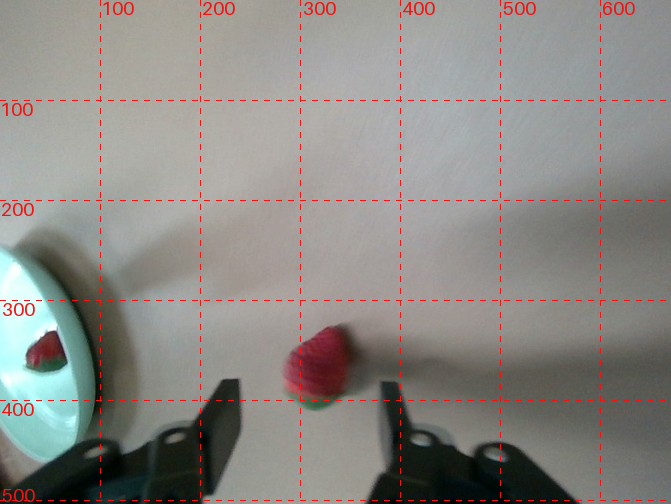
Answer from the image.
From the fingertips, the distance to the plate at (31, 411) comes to 37 centimeters.
